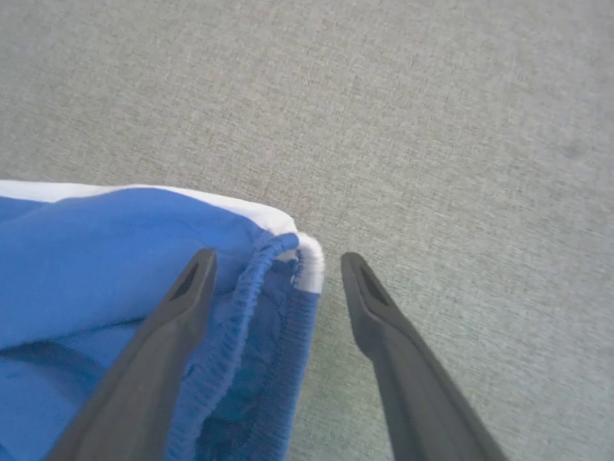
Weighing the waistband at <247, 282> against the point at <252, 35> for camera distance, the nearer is the waistband at <247, 282>.
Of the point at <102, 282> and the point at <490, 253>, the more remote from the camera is the point at <490, 253>.
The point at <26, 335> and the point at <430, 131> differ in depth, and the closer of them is the point at <26, 335>.
